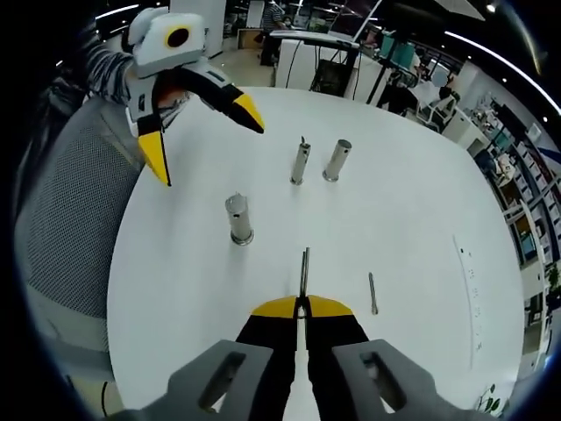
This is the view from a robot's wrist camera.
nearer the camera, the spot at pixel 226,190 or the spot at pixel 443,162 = the spot at pixel 226,190
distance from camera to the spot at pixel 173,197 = 21.5 centimeters
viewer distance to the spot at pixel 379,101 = 177.9 centimeters
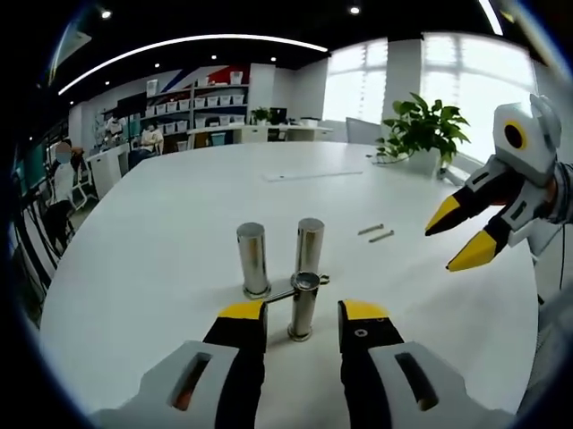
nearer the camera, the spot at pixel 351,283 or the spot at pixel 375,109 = the spot at pixel 351,283
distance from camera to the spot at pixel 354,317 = 8.4 centimeters
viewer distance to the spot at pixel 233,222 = 25.4 centimeters
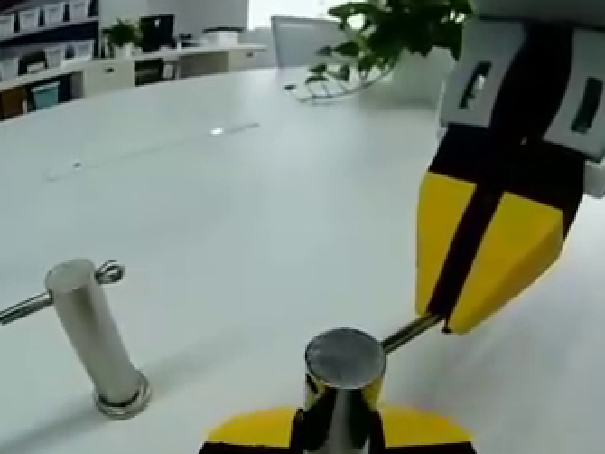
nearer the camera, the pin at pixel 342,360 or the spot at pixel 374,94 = the pin at pixel 342,360
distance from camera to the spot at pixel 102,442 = 12.0 centimeters
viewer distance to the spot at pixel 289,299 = 20.5 centimeters
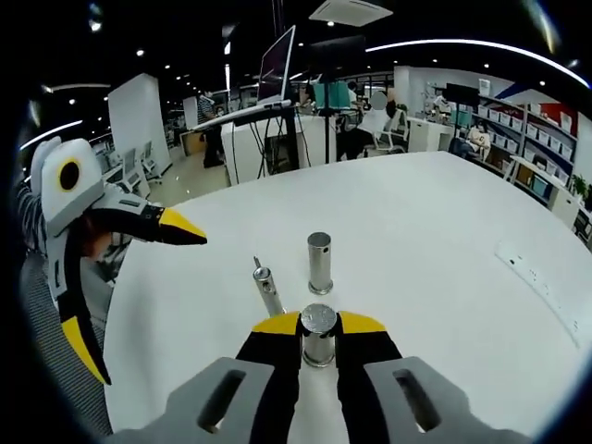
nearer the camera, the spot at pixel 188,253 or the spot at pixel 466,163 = the spot at pixel 188,253
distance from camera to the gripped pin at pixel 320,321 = 10.2 centimeters
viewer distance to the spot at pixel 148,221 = 13.0 centimeters
